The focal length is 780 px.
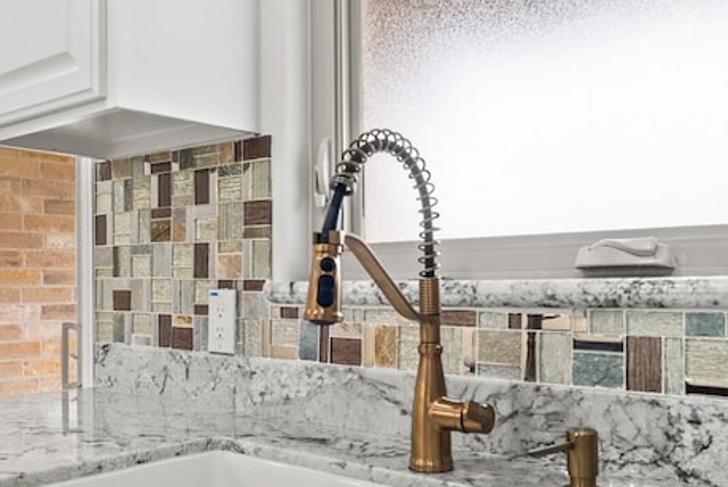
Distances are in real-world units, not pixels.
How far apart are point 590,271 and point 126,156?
103 centimetres

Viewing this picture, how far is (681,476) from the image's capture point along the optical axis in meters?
0.90

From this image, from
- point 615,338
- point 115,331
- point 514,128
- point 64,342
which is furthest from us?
point 64,342

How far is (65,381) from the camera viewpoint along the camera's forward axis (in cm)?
214

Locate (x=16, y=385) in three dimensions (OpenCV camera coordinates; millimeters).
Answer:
(-1033, 424, 2337)

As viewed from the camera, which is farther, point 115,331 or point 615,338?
point 115,331

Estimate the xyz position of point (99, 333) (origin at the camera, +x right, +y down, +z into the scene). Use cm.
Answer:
(-58, 20, 172)

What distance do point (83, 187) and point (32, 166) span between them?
678mm

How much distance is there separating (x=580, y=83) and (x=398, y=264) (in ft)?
1.38

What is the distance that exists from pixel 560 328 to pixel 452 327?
6.8 inches

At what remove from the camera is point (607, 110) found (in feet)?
3.72

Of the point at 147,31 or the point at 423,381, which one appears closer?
the point at 423,381

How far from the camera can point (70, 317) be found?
8.01 ft

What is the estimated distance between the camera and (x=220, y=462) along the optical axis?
1.16 metres

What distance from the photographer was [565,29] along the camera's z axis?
1.18 m

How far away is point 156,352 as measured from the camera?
5.16 ft

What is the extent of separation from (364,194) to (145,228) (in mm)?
498

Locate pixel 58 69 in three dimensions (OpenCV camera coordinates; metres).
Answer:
(-0.50, -0.29, 1.30)

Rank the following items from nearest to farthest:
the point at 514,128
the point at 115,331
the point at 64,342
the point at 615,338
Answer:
the point at 615,338, the point at 514,128, the point at 115,331, the point at 64,342

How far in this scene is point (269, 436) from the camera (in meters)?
1.19

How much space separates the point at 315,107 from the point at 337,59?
10cm

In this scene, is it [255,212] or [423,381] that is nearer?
[423,381]

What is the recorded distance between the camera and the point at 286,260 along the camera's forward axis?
140 centimetres
